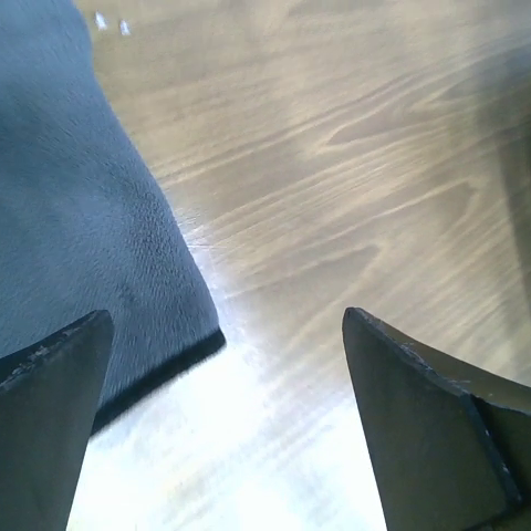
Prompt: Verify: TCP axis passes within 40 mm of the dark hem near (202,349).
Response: no

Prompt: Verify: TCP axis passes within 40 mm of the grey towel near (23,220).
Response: no

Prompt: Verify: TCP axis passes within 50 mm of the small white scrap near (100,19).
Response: no

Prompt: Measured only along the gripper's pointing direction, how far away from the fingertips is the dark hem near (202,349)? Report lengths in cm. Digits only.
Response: 2.0

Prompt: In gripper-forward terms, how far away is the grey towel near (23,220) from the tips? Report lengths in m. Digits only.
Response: 0.041

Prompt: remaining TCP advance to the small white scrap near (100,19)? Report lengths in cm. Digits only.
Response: 12.1

